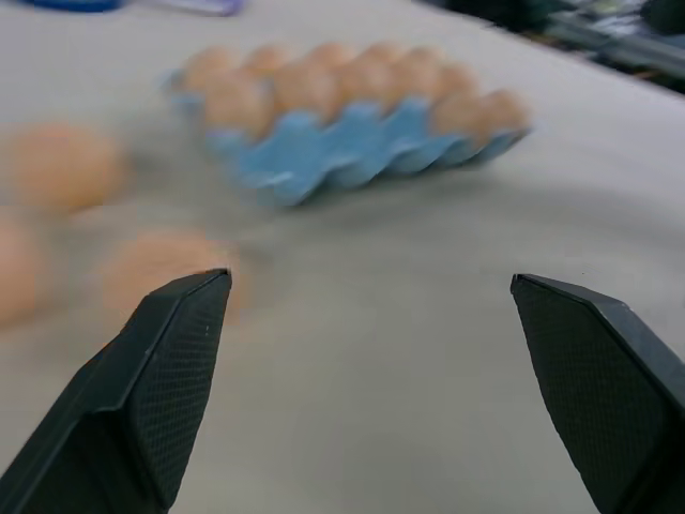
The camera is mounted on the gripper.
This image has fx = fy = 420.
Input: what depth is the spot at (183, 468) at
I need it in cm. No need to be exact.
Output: Roughly 7cm.
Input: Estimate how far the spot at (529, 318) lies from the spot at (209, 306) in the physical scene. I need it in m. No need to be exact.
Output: Just about 0.07m.
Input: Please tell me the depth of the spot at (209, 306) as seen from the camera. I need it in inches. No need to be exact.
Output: About 3in from the camera.
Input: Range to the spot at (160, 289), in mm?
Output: Roughly 80mm.
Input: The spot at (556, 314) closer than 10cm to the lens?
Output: yes
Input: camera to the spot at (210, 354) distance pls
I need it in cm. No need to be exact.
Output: It's about 9cm away.
